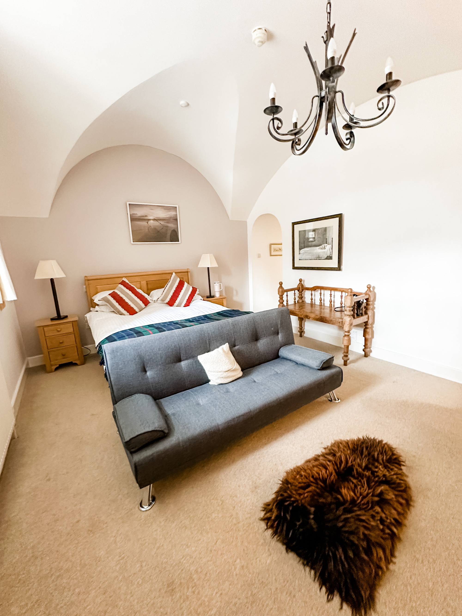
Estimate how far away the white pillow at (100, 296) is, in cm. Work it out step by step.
Endpoints: (94, 302), (114, 289)
True span ~ 33.4 cm
Span in the image = sqrt((114 - 94)**2 + (302 - 289)**2) = 24 px
Focal length ~ 250 px
Depth = focal length * true span / span in the image = 250 * 33.4 / 24 = 347.9 cm
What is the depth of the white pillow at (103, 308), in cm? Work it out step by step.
Endpoints: (90, 309), (114, 311)
True span ~ 33.2 cm
Span in the image = sqrt((114 - 90)**2 + (311 - 309)**2) = 24 px
Depth = focal length * true span / span in the image = 250 * 33.2 / 24 = 345.8 cm
